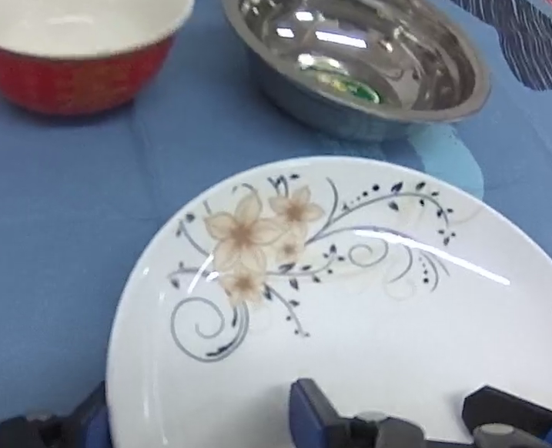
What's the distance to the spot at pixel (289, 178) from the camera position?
7.6 inches

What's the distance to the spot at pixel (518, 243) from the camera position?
8.0 inches

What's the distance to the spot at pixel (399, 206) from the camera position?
8.1 inches

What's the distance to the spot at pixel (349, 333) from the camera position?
7.5 inches

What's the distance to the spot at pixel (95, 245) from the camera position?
8.4 inches

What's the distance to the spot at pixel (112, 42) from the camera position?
10.8 inches

